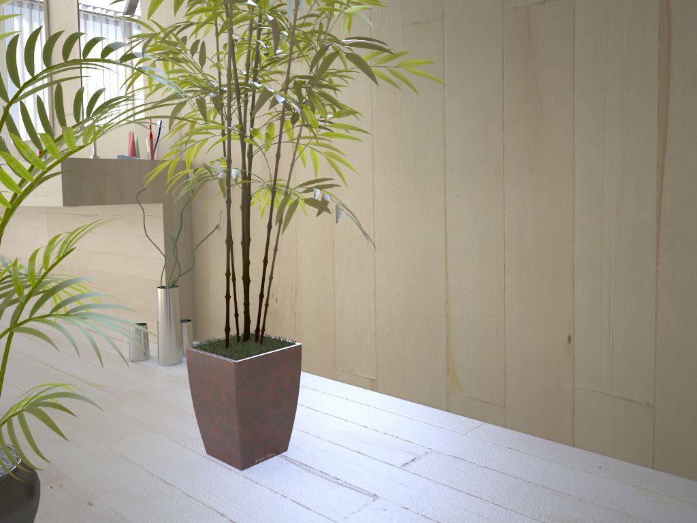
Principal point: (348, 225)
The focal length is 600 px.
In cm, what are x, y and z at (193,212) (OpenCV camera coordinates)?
(-66, -5, 255)

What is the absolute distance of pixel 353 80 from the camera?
190 cm

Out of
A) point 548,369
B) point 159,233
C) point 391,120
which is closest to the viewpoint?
point 548,369

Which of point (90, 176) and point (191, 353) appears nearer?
point (191, 353)

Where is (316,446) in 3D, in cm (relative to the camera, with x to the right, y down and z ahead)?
(-8, 55, 151)

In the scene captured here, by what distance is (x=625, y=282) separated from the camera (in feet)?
4.51

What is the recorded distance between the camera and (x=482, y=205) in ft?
5.29

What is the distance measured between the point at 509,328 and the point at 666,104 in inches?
25.8

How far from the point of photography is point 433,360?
1750mm

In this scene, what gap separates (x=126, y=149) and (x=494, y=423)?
215cm

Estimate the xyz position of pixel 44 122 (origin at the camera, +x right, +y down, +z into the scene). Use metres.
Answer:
(-0.56, -0.19, 1.11)

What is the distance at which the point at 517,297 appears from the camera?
1.56 m

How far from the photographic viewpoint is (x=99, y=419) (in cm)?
172

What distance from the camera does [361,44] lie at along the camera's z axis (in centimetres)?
123

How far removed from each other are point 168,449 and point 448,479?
69 centimetres

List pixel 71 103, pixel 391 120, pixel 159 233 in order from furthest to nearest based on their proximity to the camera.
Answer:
1. pixel 71 103
2. pixel 159 233
3. pixel 391 120

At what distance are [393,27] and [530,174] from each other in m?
0.62

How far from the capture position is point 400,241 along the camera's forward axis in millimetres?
1808

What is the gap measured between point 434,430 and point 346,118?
0.97 metres

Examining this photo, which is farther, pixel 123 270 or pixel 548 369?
pixel 123 270

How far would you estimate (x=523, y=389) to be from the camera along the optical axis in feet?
5.13

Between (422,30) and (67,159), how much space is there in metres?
1.35

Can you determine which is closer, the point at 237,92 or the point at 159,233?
the point at 237,92
